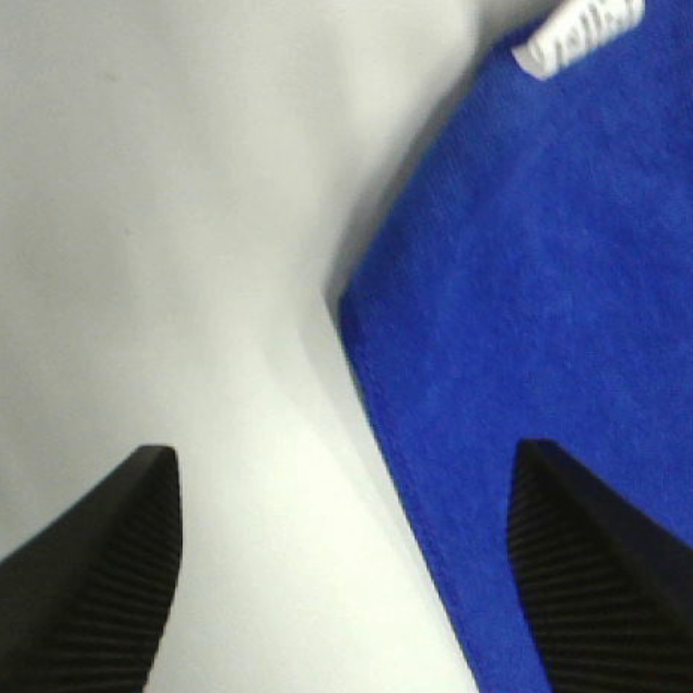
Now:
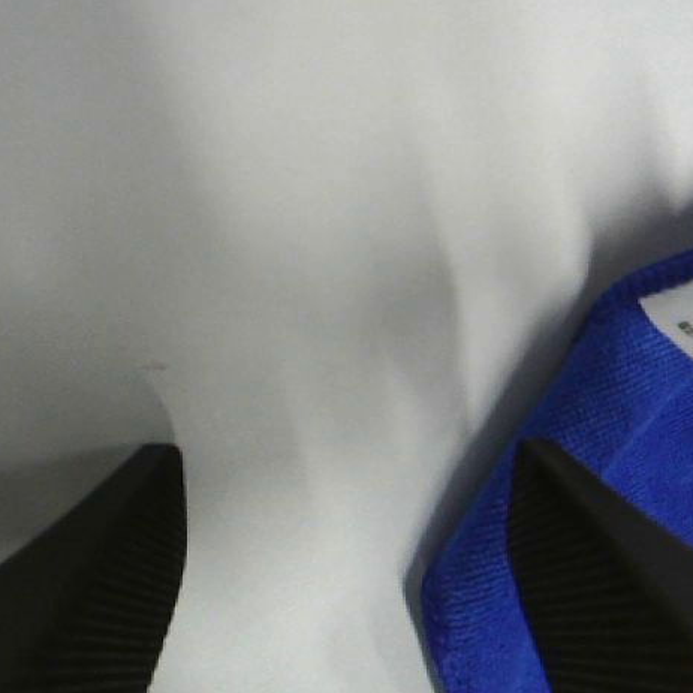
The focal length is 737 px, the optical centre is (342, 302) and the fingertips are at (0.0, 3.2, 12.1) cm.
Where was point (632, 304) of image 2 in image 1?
[505, 53]
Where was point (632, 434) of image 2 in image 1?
[510, 170]
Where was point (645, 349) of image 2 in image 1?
[515, 89]
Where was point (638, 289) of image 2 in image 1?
[511, 41]
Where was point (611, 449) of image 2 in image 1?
[491, 180]
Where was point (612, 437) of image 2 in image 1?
[490, 165]
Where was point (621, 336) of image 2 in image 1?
[496, 80]
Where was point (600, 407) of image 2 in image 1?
[480, 143]
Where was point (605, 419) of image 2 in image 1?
[484, 153]
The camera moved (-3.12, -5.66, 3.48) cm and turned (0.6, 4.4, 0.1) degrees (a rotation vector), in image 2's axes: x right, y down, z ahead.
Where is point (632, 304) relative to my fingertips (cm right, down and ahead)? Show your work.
Match in image 1: (505, 53)
Lens distortion: small
Without the rotation = (505, 53) rotated by (-0.6, -4.4, -0.1) degrees = (446, 65)
Disparity in y = 65 - 304 = -239 px
Pixels from centre = 65 - 302 = -237 px
Depth = (focal length × move down - pixels from centre × move ahead) / disparity = (737 × (-5.66) - (-237) × 3.48) / (-239) = (-4171.42 - (-824.76)) / (-239) = -3346.66 / (-239) = 14.0 cm
Right of the camera = (x - centre x) × depth / focal length = (632 - 342) × 14.0 / 737 = 5.5 cm
Down from the camera = (y - centre y) × depth / focal length = (304 - 302) × 14.0 / 737 = 0.0 cm
Offset = (right, down, depth) - fingertips = (5.5, 0.0, 14.0) - (0.0, 3.2, 12.1) = (5.5, -3.2, 1.9) cm
Between the fingers? no
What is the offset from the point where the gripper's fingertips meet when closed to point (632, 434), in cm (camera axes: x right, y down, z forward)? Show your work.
Match in image 1: (510, 170)
Lens distortion: small
Without the rotation = (510, 170) rotated by (-0.6, -4.4, -0.1) degrees = (451, 180)
Disparity in y = 180 - 434 = -254 px
Pixels from centre = 180 - 302 = -122 px
Depth = (focal length × move down - pixels from centre × move ahead) / disparity = (737 × (-5.66) - (-122) × 3.48) / (-254) = (-4171.42 - (-424.56)) / (-254) = -3746.86 / (-254) = 14.8 cm
Right of the camera = (x - centre x) × depth / focal length = (632 - 342) × 14.8 / 737 = 5.8 cm
Down from the camera = (y - centre y) × depth / focal length = (434 - 302) × 14.8 / 737 = 2.7 cm
Offset = (right, down, depth) - fingertips = (5.8, 2.7, 14.8) - (0.0, 3.2, 12.1) = (5.8, -0.5, 2.7) cm
Between the fingers? no
